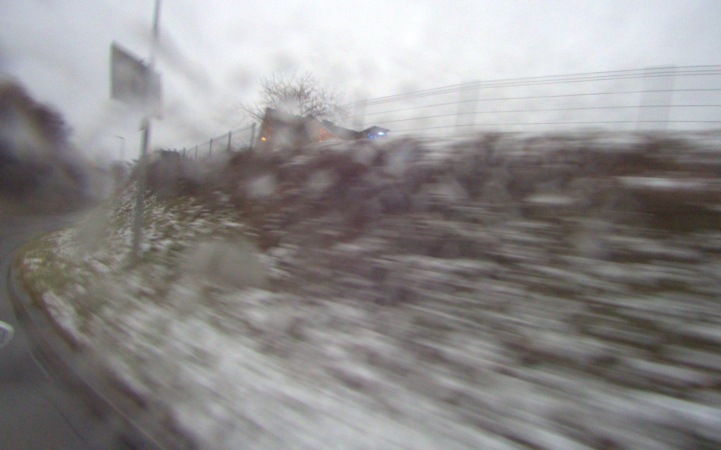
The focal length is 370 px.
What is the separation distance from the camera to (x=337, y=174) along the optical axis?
5.23 m

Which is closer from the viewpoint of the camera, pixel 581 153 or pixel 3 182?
pixel 581 153

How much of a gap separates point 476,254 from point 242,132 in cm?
1098

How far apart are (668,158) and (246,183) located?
667 centimetres

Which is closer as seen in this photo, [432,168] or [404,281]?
[404,281]

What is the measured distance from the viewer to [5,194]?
31194 millimetres

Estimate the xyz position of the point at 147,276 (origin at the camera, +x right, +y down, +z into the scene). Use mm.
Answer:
(-3230, 605, 5580)

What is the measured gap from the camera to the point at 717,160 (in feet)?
11.5

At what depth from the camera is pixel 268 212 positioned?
5964 mm

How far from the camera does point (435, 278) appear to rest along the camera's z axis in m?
3.57

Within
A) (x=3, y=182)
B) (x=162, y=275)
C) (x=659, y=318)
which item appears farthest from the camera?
(x=3, y=182)

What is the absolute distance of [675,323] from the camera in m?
2.65

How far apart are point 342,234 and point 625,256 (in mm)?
2900

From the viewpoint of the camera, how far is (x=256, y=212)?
6238 millimetres

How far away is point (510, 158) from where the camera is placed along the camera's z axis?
14.4 feet

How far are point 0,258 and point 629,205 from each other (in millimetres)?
11406

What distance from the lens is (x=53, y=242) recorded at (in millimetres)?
9299

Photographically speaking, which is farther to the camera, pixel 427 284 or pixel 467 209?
pixel 467 209

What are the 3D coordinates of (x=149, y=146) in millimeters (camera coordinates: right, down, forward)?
(-3813, -1524, 6644)

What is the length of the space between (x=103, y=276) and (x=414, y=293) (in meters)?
5.11

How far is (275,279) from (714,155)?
15.3 ft

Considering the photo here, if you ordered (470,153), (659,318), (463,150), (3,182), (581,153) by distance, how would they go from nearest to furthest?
1. (659,318)
2. (581,153)
3. (470,153)
4. (463,150)
5. (3,182)

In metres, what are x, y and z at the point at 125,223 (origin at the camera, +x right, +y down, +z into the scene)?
(-6.31, -0.31, 9.91)
